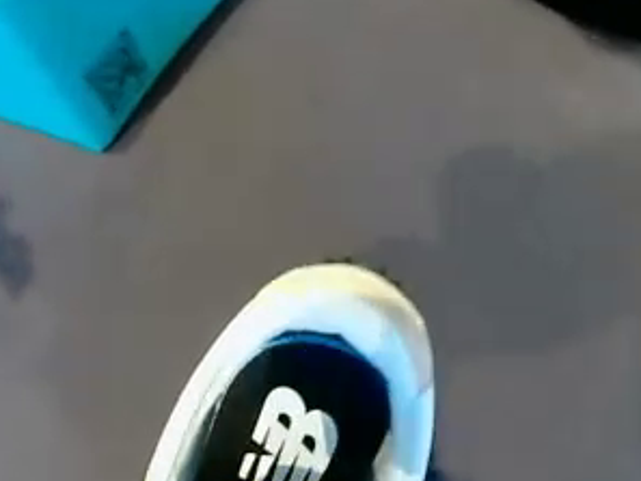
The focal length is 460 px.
nearer the camera? point <458, 328> or the black insole at pixel <290, 432>
[1] point <458, 328>
[2] the black insole at pixel <290, 432>
[2]
Give me the range from the camera to point <208, 136>.
[1] 27 cm
[2] 6 cm
[3] 58 cm
[4] 12 cm
[1]
At what distance from the camera does point <46, 186> appear?
[1] 26 cm
[2] 37 cm
[1]
Compute the depth of point <262, 188> in camera coordinates.
[1] 100 cm
[2] 26 cm
[3] 50 cm
[4] 13 cm
[2]
Depth estimate for point <214, 63>, please.
[1] 67 cm
[2] 29 cm
[3] 102 cm
[4] 44 cm
[2]
